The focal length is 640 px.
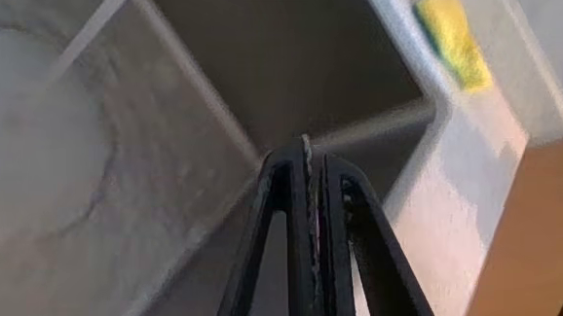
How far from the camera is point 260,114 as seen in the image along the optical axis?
63.8cm

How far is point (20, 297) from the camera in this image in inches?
17.77

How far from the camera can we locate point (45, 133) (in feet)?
1.678

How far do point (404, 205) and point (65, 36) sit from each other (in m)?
0.329

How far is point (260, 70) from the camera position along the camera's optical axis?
0.614m

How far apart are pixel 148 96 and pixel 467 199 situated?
0.304 m

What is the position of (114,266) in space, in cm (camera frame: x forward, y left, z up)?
(51.4, 14.0, -9.1)

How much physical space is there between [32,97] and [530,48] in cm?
46.1

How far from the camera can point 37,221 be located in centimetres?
48.1

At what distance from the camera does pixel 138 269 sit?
529mm

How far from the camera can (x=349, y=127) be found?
1.968ft

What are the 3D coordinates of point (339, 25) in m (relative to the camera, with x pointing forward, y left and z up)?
(0.560, -0.049, 0.114)

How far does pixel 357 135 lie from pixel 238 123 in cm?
13.4

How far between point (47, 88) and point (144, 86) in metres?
0.101

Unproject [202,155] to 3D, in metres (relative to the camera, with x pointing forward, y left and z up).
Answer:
(0.620, 0.079, 0.002)

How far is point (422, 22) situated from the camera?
0.569 metres

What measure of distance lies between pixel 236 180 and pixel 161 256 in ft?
0.418

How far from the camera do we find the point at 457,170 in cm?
54.7
